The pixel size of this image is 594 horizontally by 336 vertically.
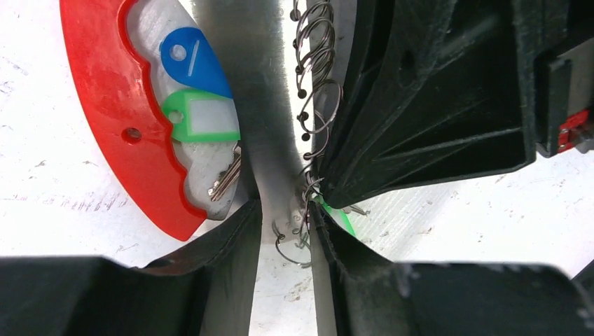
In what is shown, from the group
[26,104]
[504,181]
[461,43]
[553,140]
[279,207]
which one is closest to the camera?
[461,43]

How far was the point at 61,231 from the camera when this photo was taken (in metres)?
0.14

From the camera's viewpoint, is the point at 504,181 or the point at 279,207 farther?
the point at 504,181

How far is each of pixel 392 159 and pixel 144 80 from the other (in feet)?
0.33

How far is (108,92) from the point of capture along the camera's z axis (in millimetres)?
114

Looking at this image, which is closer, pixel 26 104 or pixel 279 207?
pixel 26 104

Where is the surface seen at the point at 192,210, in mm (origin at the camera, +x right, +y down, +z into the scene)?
(-49, 19, 146)

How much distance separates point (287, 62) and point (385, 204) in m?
0.10

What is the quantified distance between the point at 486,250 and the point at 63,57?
0.881 ft

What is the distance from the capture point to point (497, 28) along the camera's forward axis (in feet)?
0.22

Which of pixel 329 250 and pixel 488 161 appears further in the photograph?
pixel 488 161

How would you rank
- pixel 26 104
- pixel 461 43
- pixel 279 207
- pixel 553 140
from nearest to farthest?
pixel 461 43 → pixel 553 140 → pixel 26 104 → pixel 279 207

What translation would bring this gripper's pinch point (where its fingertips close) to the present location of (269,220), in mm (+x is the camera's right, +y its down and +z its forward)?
(-9, 8, 10)

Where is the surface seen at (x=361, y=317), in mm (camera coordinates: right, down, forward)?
(9, 20, 42)

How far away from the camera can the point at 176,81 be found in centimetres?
11.9

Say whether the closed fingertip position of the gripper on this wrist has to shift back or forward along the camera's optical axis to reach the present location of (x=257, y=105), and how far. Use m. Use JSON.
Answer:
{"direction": "back", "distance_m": 0.019}

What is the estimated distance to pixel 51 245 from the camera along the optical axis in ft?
0.46

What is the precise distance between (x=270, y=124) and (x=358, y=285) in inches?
4.03

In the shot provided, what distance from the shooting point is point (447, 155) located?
4.61 inches

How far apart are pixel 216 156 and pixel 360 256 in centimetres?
8.7

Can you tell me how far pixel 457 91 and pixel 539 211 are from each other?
18.3 cm

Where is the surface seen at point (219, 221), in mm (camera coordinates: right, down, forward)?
(-39, 26, 156)

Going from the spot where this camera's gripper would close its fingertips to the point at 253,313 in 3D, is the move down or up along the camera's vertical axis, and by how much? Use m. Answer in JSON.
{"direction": "down", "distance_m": 0.073}

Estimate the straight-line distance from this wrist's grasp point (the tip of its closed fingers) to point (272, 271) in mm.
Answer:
52

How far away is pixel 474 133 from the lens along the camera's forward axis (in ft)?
0.32

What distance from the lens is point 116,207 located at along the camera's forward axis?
0.14 metres

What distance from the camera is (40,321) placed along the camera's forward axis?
0.03 metres
